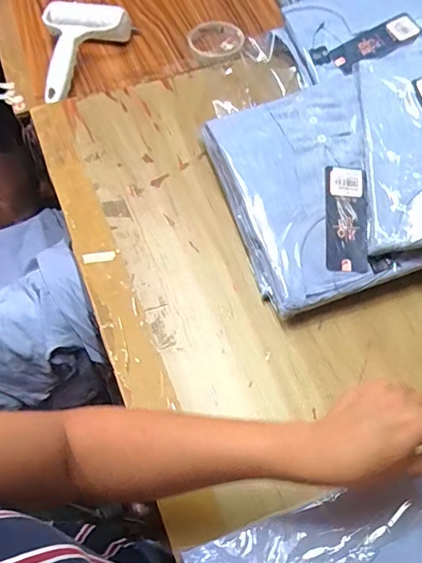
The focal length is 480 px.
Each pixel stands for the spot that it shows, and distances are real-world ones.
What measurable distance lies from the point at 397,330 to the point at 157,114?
1.366ft

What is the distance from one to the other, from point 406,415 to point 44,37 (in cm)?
76.2

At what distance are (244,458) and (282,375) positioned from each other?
16.5 cm

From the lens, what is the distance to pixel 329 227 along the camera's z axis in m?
0.518

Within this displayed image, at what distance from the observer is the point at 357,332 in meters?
0.493

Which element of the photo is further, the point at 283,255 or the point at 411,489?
the point at 283,255

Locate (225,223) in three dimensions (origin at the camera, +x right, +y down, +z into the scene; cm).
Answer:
(2.1, -6.4, 60.3)

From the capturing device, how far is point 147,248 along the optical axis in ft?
1.912

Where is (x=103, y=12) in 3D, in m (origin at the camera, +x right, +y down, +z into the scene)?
(-0.147, -0.372, 0.792)

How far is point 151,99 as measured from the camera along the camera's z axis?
0.728m

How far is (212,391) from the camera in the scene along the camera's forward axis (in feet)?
1.530

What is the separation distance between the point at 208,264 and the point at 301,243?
110 mm

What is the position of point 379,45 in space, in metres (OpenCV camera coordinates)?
(0.223, -0.297, 0.671)

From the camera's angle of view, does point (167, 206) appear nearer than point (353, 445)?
No

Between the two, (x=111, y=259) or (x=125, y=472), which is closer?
(x=125, y=472)

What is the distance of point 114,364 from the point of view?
498 mm

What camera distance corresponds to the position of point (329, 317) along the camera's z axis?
50.6cm

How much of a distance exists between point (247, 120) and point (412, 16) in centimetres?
28.9

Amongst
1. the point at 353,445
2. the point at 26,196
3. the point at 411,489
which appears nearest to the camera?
the point at 353,445

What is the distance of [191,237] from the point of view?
585 millimetres

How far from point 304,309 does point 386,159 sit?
0.611ft

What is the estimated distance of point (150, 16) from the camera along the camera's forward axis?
0.844m

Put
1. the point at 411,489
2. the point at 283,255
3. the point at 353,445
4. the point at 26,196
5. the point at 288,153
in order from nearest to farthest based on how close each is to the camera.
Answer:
the point at 353,445
the point at 411,489
the point at 283,255
the point at 288,153
the point at 26,196
